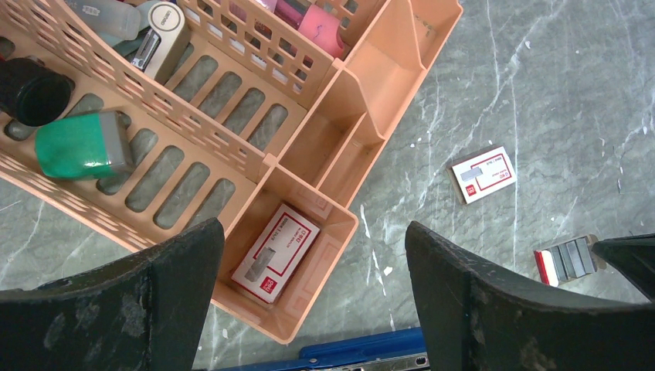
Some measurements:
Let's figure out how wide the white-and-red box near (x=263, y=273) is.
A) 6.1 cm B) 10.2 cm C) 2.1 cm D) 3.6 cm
D)
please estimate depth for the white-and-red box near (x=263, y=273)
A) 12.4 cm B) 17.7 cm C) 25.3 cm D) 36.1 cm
C)
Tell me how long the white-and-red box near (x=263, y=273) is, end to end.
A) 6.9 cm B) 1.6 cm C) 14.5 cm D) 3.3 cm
A)
